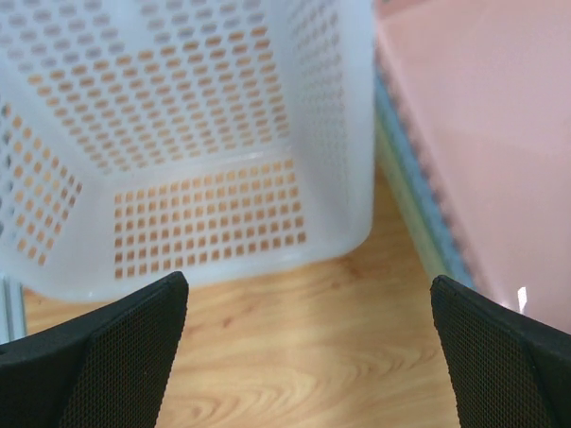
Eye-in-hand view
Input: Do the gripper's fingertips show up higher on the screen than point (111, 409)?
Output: yes
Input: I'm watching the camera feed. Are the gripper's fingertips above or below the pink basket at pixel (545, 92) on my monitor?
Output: below
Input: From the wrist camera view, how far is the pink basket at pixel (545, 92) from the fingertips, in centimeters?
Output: 24.5
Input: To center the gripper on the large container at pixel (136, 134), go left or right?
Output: left
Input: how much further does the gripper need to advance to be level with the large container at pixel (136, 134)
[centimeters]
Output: 18.1
